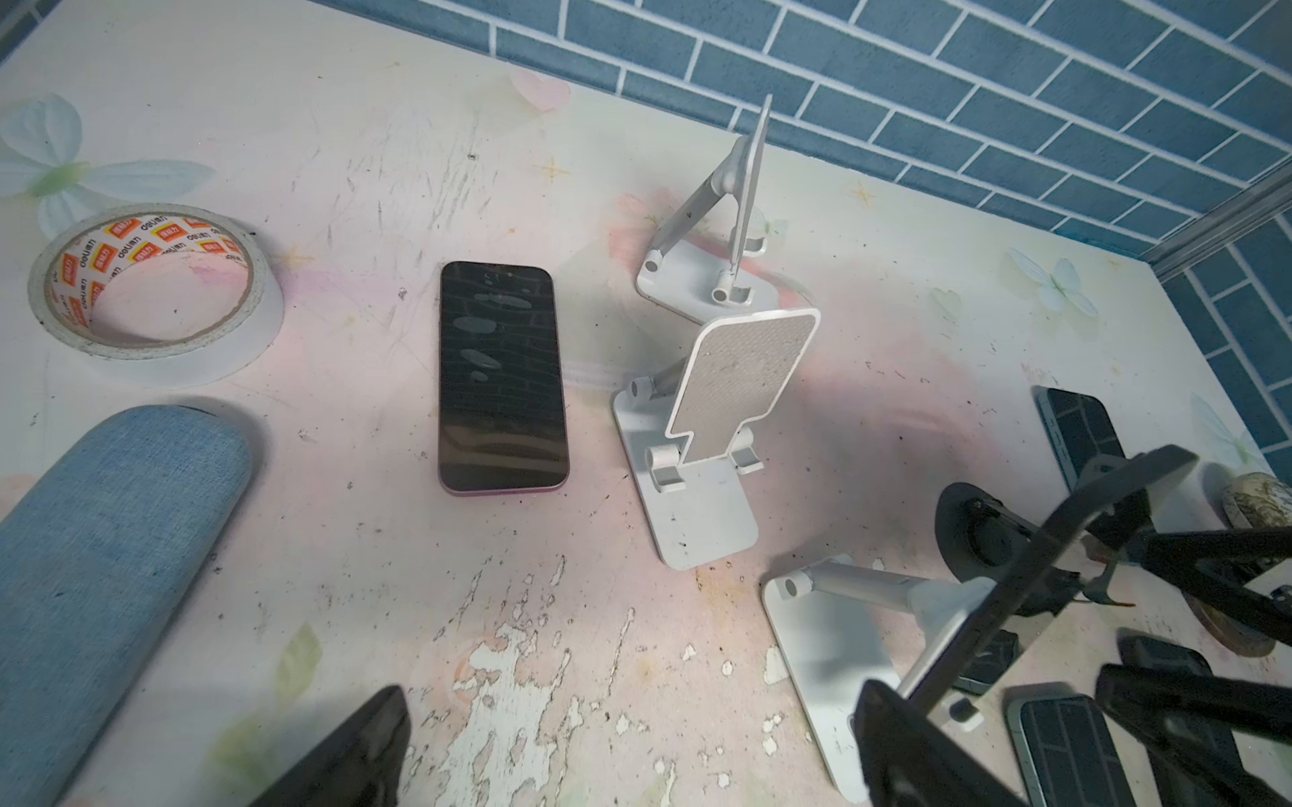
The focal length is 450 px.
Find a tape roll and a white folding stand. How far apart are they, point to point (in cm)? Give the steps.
Tape roll: pixel (132, 233), depth ≈ 24.2 cm
White folding stand: pixel (684, 413), depth ≈ 22.7 cm
Difference in the image plane ≈ 30.6 cm
Depth difference = 24.2 − 22.7 = 1.5 cm
Straight-line distance = √(difference in the image plane² + depth difference²) = √(30.6² + 1.5²) = 30.6 cm
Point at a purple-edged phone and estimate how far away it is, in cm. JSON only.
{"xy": [505, 446], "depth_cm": 25.9}
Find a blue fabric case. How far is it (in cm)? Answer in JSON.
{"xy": [110, 533], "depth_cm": 18.0}
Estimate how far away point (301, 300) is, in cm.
26.9
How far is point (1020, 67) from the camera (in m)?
0.441
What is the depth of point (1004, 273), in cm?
49.6
